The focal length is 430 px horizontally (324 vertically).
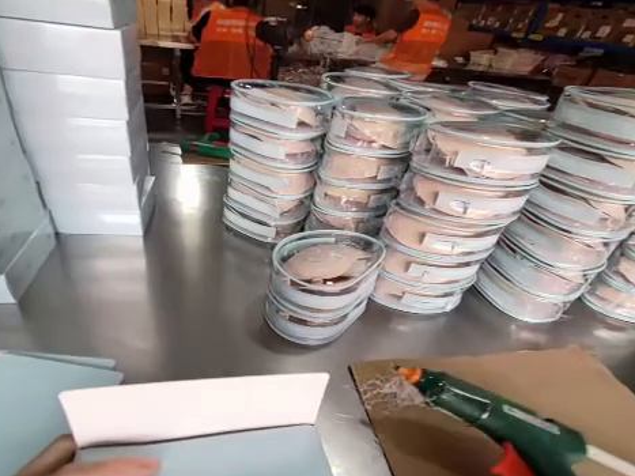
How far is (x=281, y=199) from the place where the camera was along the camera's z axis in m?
0.707

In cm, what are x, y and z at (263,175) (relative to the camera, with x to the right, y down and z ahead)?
(-8.7, -13.0, 68.8)

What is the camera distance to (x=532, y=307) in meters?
0.649

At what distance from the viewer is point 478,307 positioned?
0.693m

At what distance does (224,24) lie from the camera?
9.534 ft

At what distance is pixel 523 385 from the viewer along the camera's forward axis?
51.4cm

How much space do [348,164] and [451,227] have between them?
18.0cm

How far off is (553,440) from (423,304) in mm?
281

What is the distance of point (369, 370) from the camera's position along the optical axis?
0.508 meters

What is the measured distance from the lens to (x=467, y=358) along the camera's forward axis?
570 millimetres

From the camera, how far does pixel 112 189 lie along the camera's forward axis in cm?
128.9

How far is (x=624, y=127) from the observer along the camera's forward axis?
47.7 cm

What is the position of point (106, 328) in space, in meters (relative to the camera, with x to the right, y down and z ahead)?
(-0.434, 0.246, 0.848)

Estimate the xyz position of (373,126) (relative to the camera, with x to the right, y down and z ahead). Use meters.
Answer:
(0.069, -0.187, 0.562)
